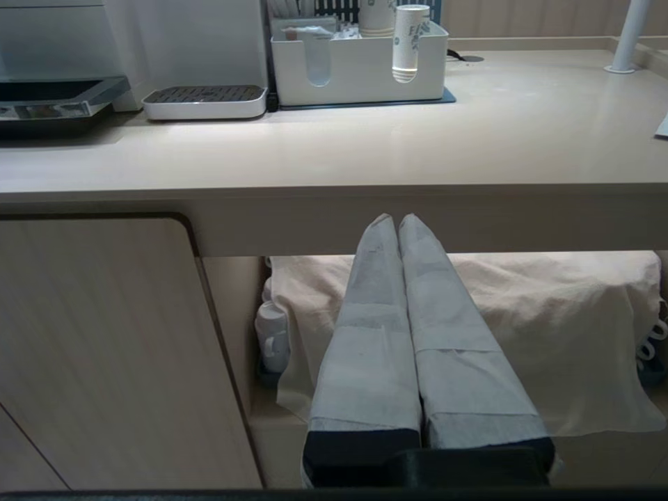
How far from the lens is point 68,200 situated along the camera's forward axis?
543 mm

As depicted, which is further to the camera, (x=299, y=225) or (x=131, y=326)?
(x=131, y=326)

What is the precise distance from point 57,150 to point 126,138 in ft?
0.291

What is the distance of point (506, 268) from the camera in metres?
0.843

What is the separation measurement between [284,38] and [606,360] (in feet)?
2.512

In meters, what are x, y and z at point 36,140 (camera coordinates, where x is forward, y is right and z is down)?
(0.675, -0.427, -0.157)

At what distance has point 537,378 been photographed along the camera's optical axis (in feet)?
2.631

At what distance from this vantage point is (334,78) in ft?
2.378

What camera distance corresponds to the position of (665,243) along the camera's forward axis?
1.809 ft

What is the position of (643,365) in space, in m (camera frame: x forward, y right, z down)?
(0.825, 0.588, 0.219)

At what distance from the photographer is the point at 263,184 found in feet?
1.738

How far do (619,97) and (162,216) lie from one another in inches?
29.76

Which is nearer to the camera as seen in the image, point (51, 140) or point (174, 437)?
point (51, 140)

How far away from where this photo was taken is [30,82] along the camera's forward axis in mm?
723

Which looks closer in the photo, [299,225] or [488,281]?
[299,225]

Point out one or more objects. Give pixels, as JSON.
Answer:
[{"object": "cloth-covered shelf", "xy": [470, 328]}]

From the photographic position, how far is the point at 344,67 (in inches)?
28.20

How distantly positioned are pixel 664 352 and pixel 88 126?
3.495 ft
